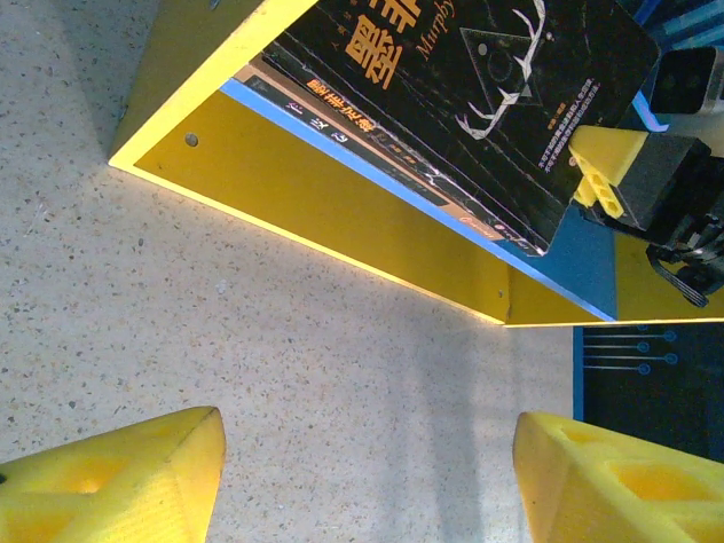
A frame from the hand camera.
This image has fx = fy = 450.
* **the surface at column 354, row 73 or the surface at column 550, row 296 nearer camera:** surface at column 354, row 73
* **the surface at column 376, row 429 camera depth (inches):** 17
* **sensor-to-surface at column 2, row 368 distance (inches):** 9
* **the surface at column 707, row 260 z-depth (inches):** 12
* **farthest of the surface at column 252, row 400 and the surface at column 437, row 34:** surface at column 252, row 400
